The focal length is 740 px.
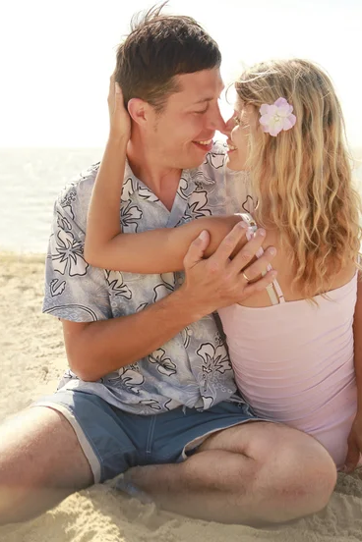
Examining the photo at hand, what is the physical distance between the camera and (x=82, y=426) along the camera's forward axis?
293 cm

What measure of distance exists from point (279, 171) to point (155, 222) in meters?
0.65

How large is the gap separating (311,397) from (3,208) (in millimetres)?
16911

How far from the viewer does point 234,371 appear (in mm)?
3203

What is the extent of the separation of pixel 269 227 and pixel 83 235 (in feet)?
2.73

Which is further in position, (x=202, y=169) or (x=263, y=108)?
(x=202, y=169)

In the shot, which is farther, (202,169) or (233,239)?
(202,169)

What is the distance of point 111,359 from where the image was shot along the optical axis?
10.1 ft

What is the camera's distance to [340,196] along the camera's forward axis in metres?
2.98

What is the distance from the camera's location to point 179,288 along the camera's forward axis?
2.96 metres

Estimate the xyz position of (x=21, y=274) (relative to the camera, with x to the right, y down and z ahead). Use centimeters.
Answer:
(-148, 3, 682)

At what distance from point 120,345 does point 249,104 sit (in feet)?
3.64

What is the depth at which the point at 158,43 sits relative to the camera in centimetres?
321

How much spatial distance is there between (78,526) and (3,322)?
3.19 m

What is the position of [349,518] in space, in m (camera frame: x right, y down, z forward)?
(0.65, 0.96, 2.86)

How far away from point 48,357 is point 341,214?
2.71 m

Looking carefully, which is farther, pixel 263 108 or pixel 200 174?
pixel 200 174

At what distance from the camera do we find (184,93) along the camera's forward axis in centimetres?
324

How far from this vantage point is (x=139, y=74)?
327 cm

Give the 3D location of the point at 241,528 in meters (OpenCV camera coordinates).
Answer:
(0.22, 0.94, 2.70)

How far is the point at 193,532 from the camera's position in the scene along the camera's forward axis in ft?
8.81
